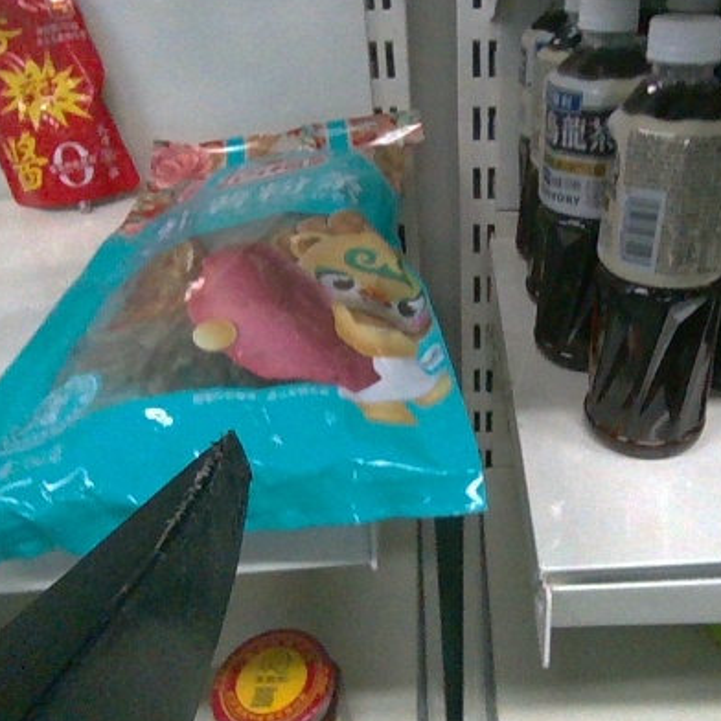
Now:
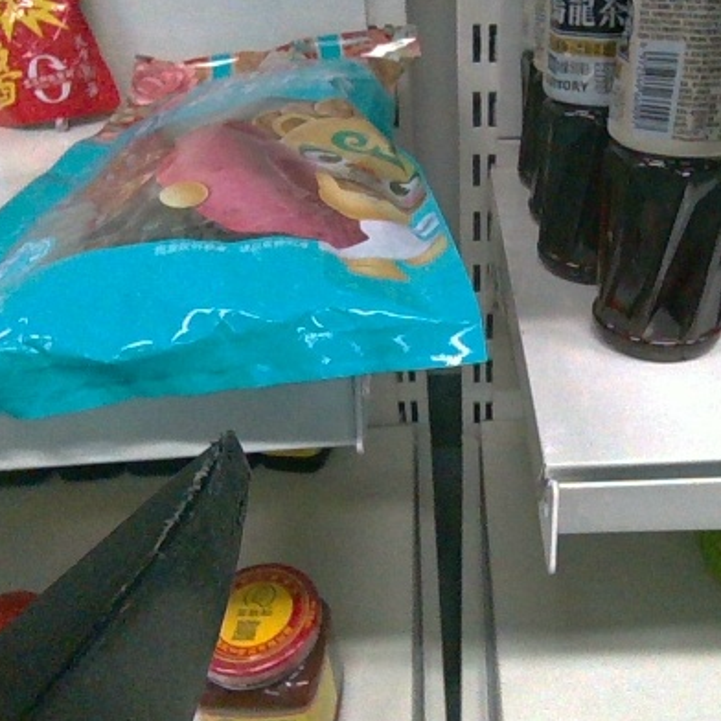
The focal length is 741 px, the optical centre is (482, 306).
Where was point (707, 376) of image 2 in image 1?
[688, 474]
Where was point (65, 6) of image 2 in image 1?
[88, 97]
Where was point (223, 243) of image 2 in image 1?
[252, 391]
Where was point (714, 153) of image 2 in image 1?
[693, 284]
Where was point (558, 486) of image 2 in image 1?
[551, 589]
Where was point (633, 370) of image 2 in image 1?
[620, 467]
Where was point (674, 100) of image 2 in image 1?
[656, 240]
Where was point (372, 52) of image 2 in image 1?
[378, 139]
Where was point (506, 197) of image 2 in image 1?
[505, 271]
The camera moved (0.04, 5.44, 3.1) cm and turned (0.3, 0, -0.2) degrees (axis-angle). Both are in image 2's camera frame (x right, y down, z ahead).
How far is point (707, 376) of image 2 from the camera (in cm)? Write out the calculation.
In image 1: (688, 474)
Lens distortion: small
Without the rotation = (688, 474) rotated by (-0.3, 0, 0.2) degrees = (688, 479)
Parallax in y = 479 - 376 = 103 px
Pixels from centre = 479 - 306 = 173 px
Depth = (focal length * move down - pixels from centre * move ahead) / parallax = (741 * 5.44 - 173 * 3.1) / 103 = (4031.04 - 536.3) / 103 = 3494.74 / 103 = 33.9 cm
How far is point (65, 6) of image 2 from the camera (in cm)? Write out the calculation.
In image 1: (88, 97)
Lens distortion: small
Without the rotation = (88, 97) rotated by (-0.3, 0, 0.2) degrees = (89, 100)
Parallax in y = 100 - 6 = 94 px
Pixels from centre = 100 - 306 = -206 px
Depth = (focal length * move down - pixels from centre * move ahead) / parallax = (741 * 5.44 - (-206) * 3.1) / 94 = (4031.04 - (-638.6)) / 94 = 4669.64 / 94 = 49.7 cm
